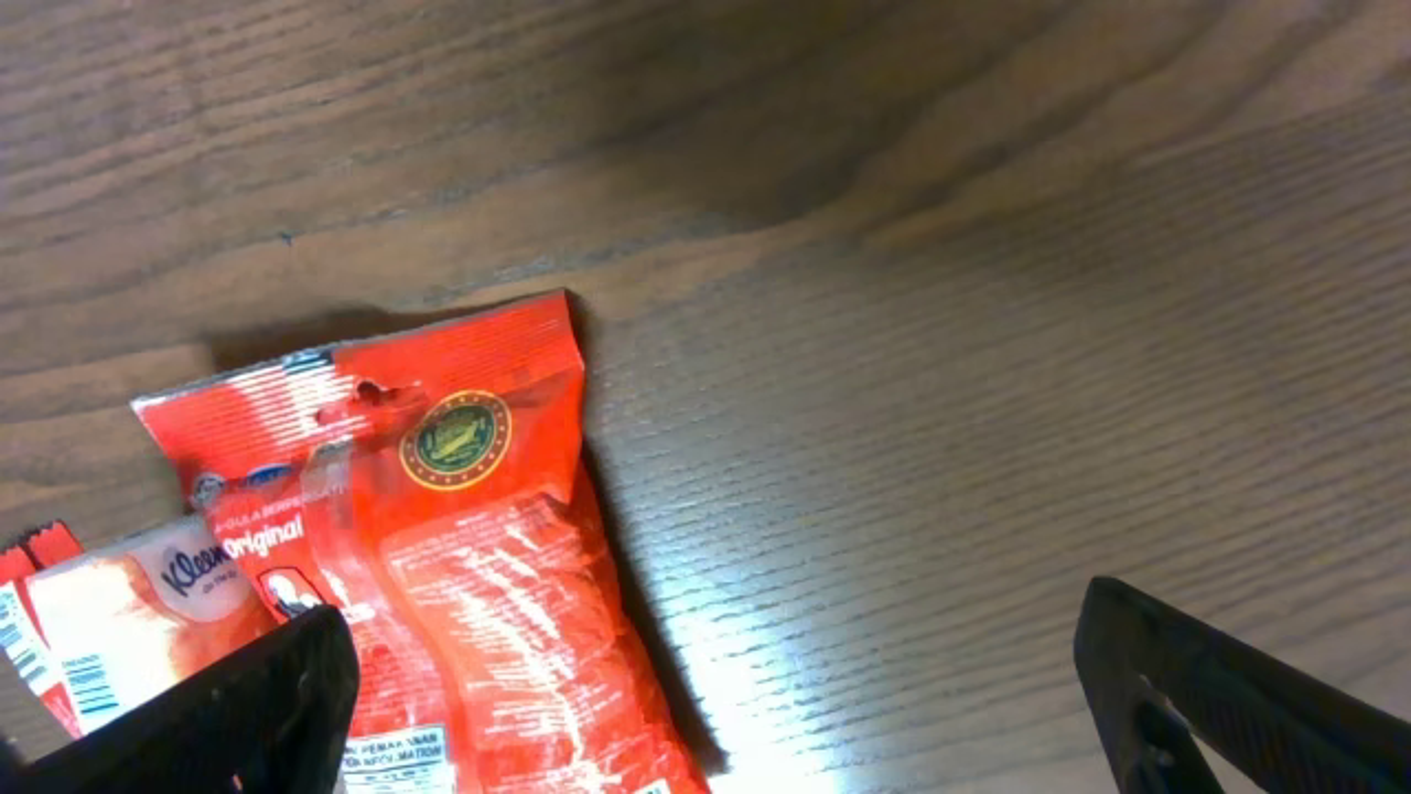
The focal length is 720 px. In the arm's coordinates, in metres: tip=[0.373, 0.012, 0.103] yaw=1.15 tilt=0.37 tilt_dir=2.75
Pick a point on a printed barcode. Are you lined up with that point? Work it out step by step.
Printed barcode: at (95, 698)
Going straight down, the gripper lands at: (705, 492)
Error right in the image: about -0.137 m
Error up in the image: about -0.038 m
Image right, in the arm's axes = (cos(yaw), sin(yaw)) = (cos(1.15), sin(1.15)) = (0.408, 0.913)
Image up, in the arm's axes = (-sin(yaw), cos(yaw)) = (-0.913, 0.408)
Move = error right * image right + error up * image up = -0.137 * (0.408, 0.913) + (-0.038) * (-0.913, 0.408) = (-0.021, -0.141) m
Target = tip + move = (0.373, 0.012) + (-0.021, -0.141) = (0.352, -0.129) m
Distance to move = sqrt((-0.021)^2 + (-0.141)^2) = 0.143 m
Lined up (within 0.02 m)? 0.143 >= 0.02, so no
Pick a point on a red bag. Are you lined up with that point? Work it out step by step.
Red bag: at (380, 464)
Going straight down, the gripper lands at: (705, 492)
Error right in the image: about -0.082 m
Error up in the image: about 0.012 m
Image right, in the arm's axes = (cos(yaw), sin(yaw)) = (cos(1.15), sin(1.15)) = (0.408, 0.913)
Image up, in the arm's axes = (-sin(yaw), cos(yaw)) = (-0.913, 0.408)
Move = error right * image right + error up * image up = -0.082 * (0.408, 0.913) + 0.012 * (-0.913, 0.408) = (-0.044, -0.070) m
Target = tip + move = (0.373, 0.012) + (-0.044, -0.070) = (0.329, -0.058) m
Distance to move = sqrt((-0.044)^2 + (-0.070)^2) = 0.083 m
Lined up (within 0.02 m)? 0.083 >= 0.02, so no
